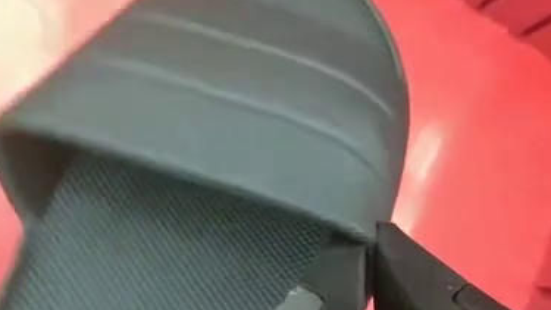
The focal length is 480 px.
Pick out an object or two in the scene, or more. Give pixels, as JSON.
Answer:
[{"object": "black slide sandal", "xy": [204, 112]}]

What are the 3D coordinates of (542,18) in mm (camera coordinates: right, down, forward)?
(146, -75, 246)

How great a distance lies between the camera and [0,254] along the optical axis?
21.4 centimetres

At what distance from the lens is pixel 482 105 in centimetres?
25.9

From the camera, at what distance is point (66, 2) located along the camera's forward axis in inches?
9.24

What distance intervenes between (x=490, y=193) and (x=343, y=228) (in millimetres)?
185

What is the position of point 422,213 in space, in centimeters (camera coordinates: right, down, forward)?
(7.8, 3.1, 24.5)

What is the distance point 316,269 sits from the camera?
0.079 metres

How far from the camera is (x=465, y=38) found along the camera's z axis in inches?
10.35

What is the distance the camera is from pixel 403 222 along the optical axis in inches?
9.58

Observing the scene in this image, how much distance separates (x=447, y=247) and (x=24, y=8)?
0.238 meters

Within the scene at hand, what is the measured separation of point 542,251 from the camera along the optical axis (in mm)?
252

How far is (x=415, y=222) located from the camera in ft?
0.800

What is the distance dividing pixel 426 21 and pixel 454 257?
0.131 metres

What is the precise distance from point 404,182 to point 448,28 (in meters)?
0.093
